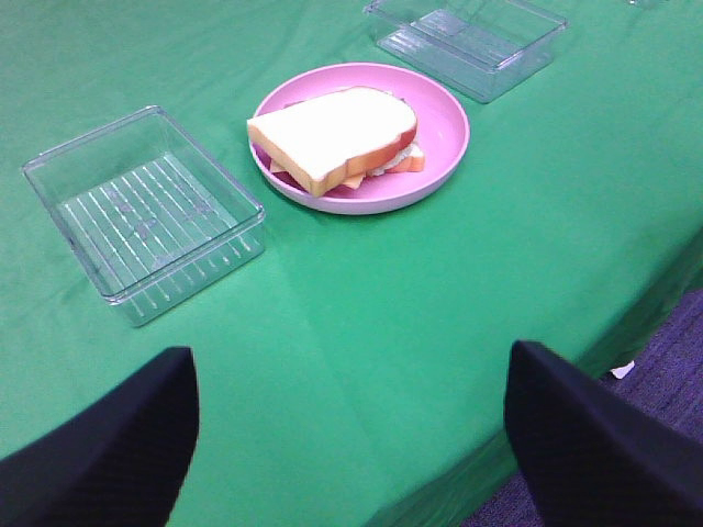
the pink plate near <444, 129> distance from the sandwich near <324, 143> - 133 mm
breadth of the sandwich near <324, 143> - 138 mm
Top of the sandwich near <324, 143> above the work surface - 57 mm
